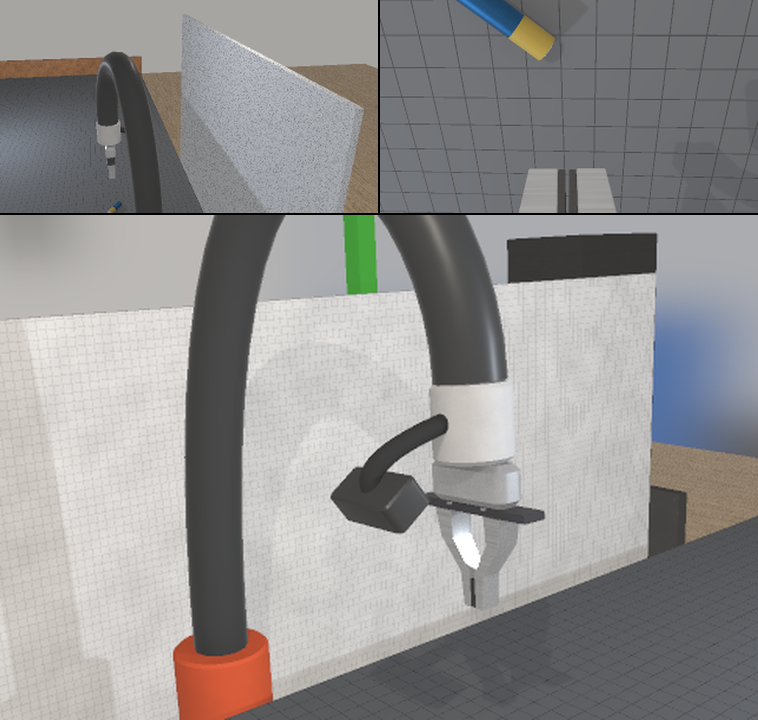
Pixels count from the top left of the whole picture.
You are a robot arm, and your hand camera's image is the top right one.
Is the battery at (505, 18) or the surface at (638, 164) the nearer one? battery at (505, 18)
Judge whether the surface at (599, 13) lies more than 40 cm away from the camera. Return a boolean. False
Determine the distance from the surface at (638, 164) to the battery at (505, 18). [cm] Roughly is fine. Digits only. 12
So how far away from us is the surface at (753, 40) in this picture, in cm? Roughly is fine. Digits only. 22
